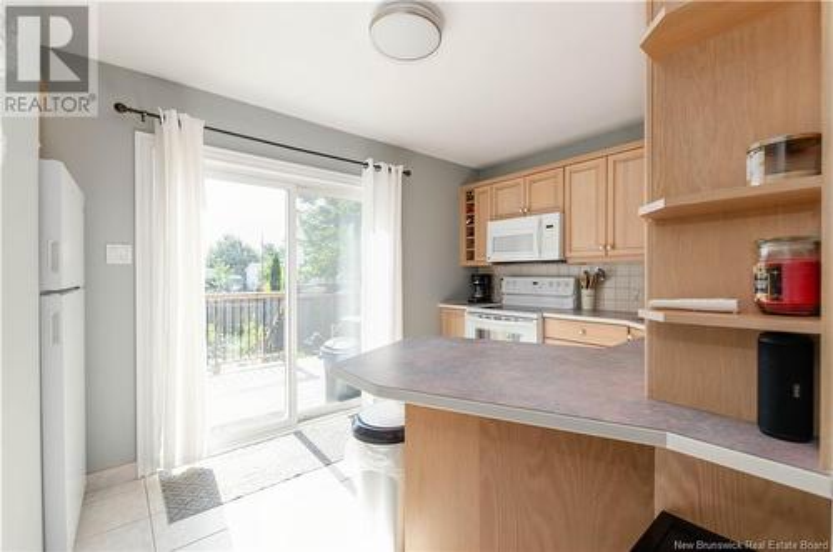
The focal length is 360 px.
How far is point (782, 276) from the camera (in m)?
0.64
